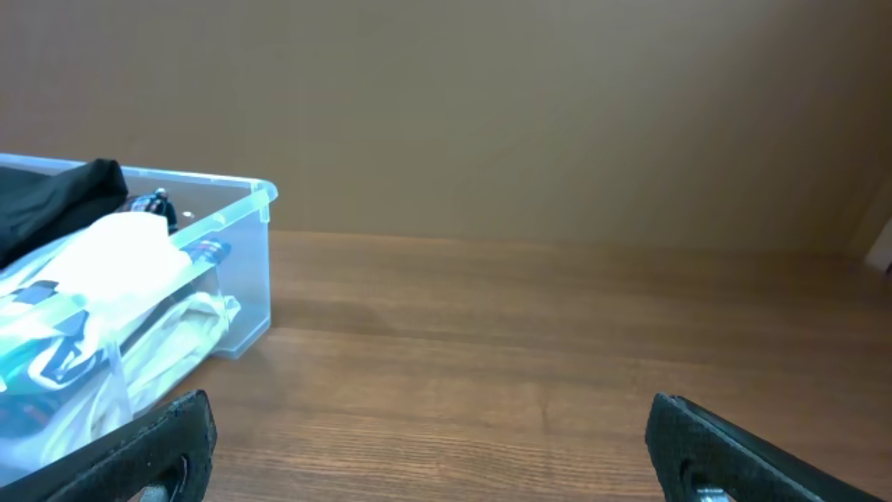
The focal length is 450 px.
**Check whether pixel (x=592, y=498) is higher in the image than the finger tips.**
nope

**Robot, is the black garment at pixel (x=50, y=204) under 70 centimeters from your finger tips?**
yep

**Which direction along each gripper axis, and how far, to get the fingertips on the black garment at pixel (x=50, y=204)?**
left: 30.6 centimeters, then down: 4.1 centimeters, then forward: 25.7 centimeters

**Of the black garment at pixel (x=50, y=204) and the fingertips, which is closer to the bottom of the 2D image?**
the fingertips

